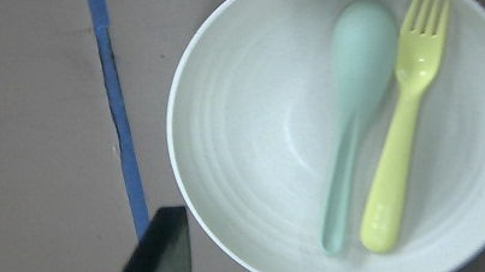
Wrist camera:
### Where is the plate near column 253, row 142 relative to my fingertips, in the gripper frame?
2.1 inches left, 1.3 inches down, 6.8 inches forward

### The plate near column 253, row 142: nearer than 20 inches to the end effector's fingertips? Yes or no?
yes

